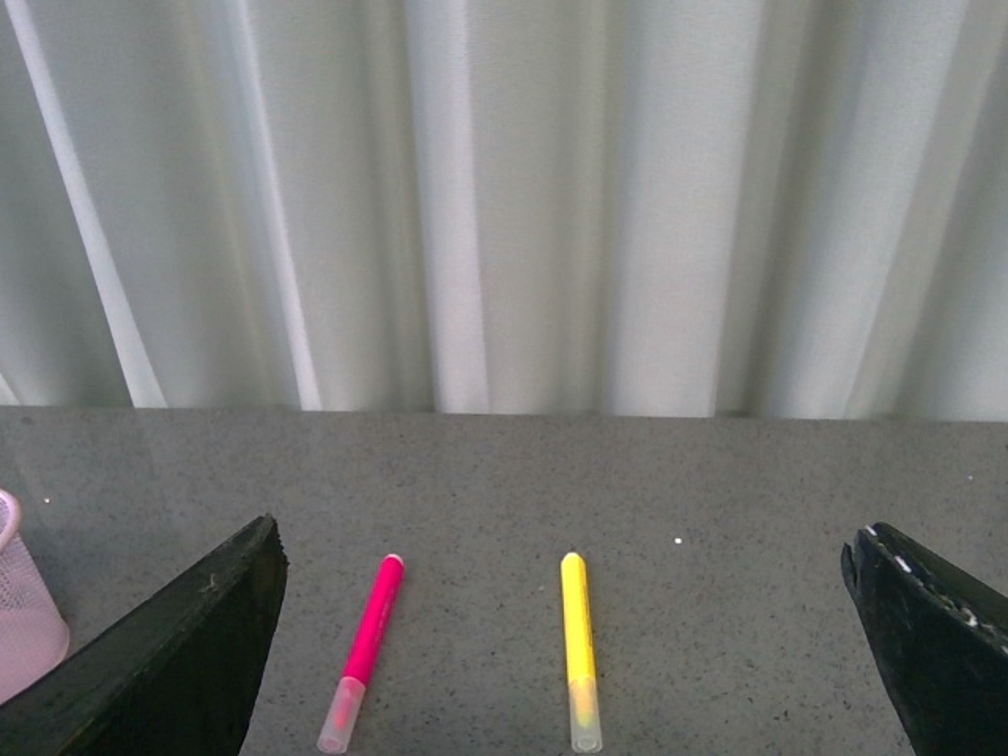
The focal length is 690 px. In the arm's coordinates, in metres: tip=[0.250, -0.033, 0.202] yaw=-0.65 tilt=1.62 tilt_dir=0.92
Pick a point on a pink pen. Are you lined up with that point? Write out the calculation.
Pink pen: at (339, 720)
Where the gripper would land if lowered vertically: below the image
Gap right in the image ≈ -0.107 m
Gap up in the image ≈ 0.161 m
Image right, in the arm's axes = (cos(yaw), sin(yaw)) = (cos(-0.65), sin(-0.65)) = (0.796, -0.605)
Image up, in the arm's axes = (-sin(yaw), cos(yaw)) = (0.605, 0.796)
Move = gap right × image right + gap up × image up = -0.107 × (0.796, -0.605) + 0.161 × (0.605, 0.796) = (0.012, 0.193) m
Goal = tip + move = (0.250, -0.033) + (0.012, 0.193) = (0.262, 0.160) m
Distance to move = √(0.012² + 0.193²) = 0.193 m
Lined up (within 0.02 m)? 0.193 ≥ 0.02, so no
